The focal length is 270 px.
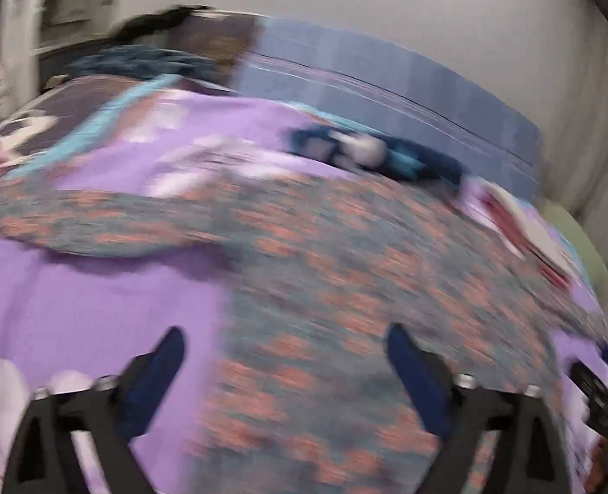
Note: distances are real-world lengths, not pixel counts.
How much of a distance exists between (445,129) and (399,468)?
1.106 metres

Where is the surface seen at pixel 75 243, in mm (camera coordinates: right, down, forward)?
(-238, -7, 203)

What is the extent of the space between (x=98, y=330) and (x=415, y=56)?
1273 millimetres

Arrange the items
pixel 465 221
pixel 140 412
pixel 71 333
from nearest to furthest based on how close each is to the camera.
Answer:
pixel 140 412 → pixel 71 333 → pixel 465 221

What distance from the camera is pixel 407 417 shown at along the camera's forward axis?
0.500ft

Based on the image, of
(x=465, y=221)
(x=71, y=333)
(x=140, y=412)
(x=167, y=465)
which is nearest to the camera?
(x=140, y=412)

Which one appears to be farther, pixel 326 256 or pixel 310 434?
pixel 326 256

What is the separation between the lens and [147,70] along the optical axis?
645mm

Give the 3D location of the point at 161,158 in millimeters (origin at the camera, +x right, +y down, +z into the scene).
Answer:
(-225, -144, 368)

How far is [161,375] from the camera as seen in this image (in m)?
0.080

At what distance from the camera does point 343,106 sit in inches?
32.54

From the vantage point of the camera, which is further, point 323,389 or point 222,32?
point 222,32

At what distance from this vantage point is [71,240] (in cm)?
20.3

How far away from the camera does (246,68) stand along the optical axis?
76.8cm

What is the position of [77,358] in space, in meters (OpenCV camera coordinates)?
(-0.166, 0.082, 0.131)

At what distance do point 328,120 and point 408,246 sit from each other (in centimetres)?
60.1

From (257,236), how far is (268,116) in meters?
0.456

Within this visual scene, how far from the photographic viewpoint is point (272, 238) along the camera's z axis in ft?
0.819

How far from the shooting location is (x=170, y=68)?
0.711 meters

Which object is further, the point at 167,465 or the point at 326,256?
the point at 326,256

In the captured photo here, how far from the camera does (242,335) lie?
0.172 m

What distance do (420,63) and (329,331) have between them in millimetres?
1155

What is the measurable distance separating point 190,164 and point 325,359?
35.8 cm
